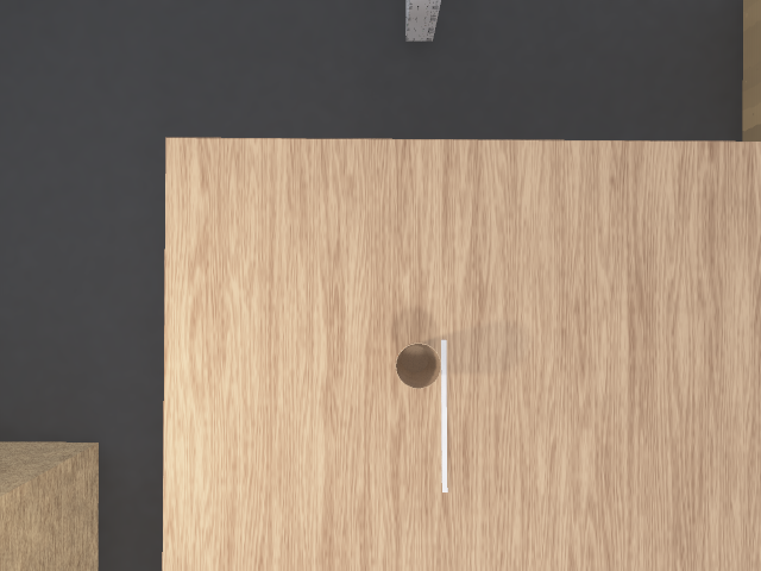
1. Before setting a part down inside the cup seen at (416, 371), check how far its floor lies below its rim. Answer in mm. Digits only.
102
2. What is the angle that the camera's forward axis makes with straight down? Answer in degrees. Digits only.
0
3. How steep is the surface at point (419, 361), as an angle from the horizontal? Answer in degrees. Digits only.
0
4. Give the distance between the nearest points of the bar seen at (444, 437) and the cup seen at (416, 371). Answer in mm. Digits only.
22
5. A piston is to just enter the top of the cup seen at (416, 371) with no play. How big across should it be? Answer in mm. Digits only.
77
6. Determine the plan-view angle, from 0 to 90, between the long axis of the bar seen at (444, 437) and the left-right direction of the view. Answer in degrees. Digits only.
90
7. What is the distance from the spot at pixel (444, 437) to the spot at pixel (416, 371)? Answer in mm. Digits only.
134
